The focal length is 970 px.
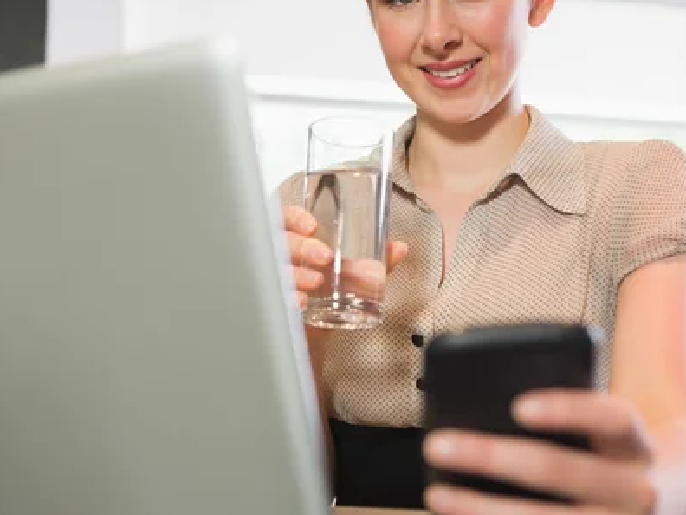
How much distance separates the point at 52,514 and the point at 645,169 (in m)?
0.78

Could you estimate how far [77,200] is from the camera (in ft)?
1.36

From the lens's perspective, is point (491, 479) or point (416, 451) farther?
point (416, 451)

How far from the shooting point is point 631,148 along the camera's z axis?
3.59ft

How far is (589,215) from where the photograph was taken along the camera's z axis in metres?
1.06

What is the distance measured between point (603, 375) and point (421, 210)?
282 mm

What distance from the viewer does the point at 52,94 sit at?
1.36 ft

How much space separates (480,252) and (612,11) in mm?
3144

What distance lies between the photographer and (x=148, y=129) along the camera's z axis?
400 mm

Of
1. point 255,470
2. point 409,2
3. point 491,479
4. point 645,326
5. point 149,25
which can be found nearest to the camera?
point 255,470

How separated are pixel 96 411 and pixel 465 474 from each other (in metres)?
0.20

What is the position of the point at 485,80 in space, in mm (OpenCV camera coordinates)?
(161, -199, 1091)

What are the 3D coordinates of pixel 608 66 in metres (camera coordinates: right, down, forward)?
(1.07, -0.76, 3.90)

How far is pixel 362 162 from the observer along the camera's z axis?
910 mm

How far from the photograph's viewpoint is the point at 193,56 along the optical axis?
0.38 m

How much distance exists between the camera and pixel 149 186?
40cm

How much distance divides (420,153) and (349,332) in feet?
0.85

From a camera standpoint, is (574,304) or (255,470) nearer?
(255,470)

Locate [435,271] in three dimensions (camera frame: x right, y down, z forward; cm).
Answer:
(11, 2, 111)

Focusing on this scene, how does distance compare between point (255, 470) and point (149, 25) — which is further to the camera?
point (149, 25)

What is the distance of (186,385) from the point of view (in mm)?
410

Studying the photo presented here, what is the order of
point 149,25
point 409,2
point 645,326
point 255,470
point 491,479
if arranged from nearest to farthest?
point 255,470 → point 491,479 → point 645,326 → point 409,2 → point 149,25

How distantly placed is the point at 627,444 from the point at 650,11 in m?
3.82
